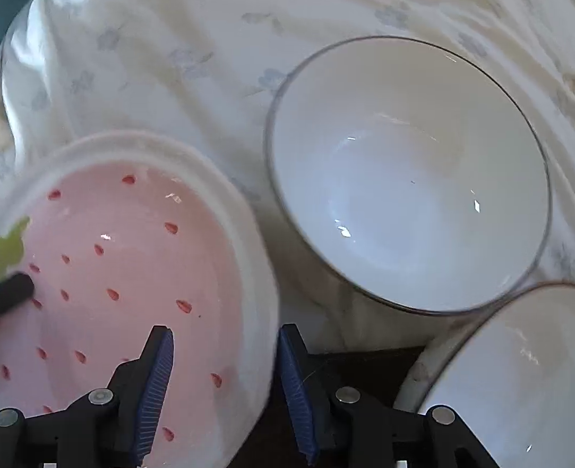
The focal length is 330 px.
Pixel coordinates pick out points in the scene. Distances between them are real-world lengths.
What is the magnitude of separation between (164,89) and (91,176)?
6.8 cm

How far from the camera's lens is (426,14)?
173mm

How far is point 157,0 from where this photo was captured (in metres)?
0.185

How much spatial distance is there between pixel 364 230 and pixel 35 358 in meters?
0.198

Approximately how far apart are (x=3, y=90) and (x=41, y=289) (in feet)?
0.612

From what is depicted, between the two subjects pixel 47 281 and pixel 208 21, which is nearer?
pixel 47 281

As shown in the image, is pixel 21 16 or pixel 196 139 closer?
pixel 196 139

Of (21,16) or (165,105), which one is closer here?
(165,105)

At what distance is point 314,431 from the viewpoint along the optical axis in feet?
0.218

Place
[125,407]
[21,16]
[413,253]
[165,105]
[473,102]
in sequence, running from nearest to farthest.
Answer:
[125,407]
[473,102]
[413,253]
[165,105]
[21,16]

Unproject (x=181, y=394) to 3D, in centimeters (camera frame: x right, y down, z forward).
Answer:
(-4.6, 7.4, 13.1)

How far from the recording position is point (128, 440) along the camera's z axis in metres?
0.055

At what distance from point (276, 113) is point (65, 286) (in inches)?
5.85

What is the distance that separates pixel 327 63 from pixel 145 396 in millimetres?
131

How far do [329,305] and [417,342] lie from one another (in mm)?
47

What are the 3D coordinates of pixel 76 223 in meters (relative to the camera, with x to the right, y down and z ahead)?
(-0.121, -0.007, 0.160)

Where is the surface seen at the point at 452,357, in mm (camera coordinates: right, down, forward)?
(51, 35, 84)

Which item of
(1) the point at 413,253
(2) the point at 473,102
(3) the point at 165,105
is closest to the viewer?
(2) the point at 473,102

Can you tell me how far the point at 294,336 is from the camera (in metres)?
0.108

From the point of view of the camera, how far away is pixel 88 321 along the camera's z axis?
148 millimetres

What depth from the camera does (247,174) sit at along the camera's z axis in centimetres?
16.1

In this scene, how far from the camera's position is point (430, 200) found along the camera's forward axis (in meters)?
0.154

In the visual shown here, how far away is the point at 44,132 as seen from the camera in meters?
0.173
